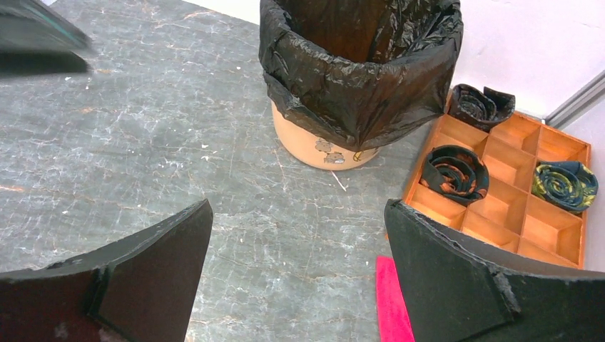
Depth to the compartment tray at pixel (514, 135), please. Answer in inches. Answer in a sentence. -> The distance between the lens and the compartment tray at pixel (514, 135) is 23.6 in.
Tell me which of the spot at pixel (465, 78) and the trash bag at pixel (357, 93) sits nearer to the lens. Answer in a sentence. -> Comparing the spot at pixel (465, 78) and the trash bag at pixel (357, 93), the smaller distance from the camera belongs to the trash bag at pixel (357, 93).
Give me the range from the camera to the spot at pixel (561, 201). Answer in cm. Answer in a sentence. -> The depth of the spot at pixel (561, 201) is 48.6 cm.
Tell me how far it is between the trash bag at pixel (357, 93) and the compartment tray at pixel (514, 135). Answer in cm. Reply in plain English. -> Straight-line distance, the trash bag at pixel (357, 93) to the compartment tray at pixel (514, 135): 45.1 cm.
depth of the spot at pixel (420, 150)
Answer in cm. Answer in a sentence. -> The range from the camera to the spot at pixel (420, 150) is 57.2 cm.
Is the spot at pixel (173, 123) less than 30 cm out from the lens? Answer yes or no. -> No.
